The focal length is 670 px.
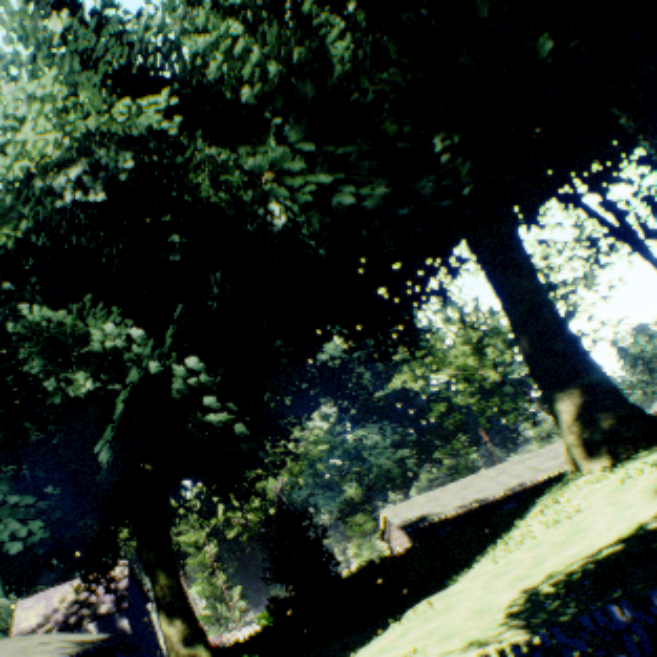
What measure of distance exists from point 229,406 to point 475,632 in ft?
27.3

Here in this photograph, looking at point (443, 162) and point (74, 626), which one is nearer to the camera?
point (443, 162)

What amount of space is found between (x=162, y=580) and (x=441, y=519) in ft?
102

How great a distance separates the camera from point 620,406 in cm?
2431

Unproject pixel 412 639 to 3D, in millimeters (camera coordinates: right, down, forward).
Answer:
(2102, 7833, 16584)

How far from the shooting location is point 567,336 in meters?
25.3

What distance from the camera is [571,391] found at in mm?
24879

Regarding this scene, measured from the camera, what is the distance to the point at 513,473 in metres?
55.8

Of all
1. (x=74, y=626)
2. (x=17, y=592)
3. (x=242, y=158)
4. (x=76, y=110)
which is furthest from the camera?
(x=74, y=626)

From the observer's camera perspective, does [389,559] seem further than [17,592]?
Yes

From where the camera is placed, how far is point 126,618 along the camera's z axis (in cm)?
5209

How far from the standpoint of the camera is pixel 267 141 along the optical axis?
76.1 feet

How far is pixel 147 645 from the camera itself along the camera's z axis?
181 ft

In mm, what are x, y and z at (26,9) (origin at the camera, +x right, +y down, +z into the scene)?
(-9388, -9697, 21151)

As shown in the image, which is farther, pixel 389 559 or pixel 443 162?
pixel 389 559

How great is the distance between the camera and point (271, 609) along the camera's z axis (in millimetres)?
40097

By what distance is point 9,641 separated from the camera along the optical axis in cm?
3079

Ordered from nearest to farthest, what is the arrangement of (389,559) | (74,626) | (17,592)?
(17,592)
(389,559)
(74,626)

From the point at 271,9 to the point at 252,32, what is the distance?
2216mm

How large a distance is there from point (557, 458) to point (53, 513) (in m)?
44.0

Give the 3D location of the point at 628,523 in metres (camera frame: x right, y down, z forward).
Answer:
(7.21, 4.95, 17.76)

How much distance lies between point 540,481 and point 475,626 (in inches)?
1614

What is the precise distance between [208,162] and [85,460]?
1019 centimetres
